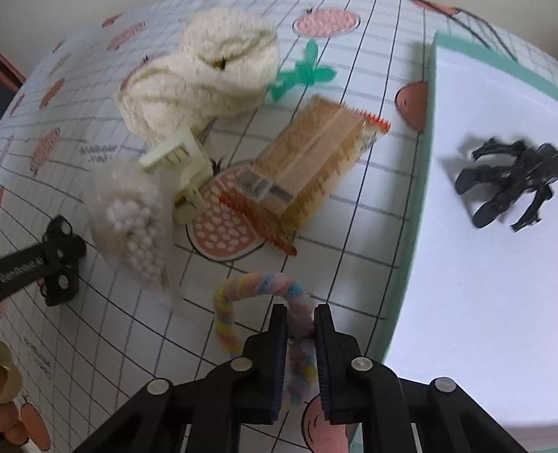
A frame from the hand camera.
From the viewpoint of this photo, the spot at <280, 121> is 19 centimetres away.
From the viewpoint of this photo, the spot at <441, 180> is 15 centimetres away.
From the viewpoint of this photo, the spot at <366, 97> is 18 centimetres away.
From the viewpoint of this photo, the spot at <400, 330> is 13 centimetres away.
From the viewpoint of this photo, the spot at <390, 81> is 18 centimetres away.
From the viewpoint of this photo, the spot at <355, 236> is 16 centimetres away.
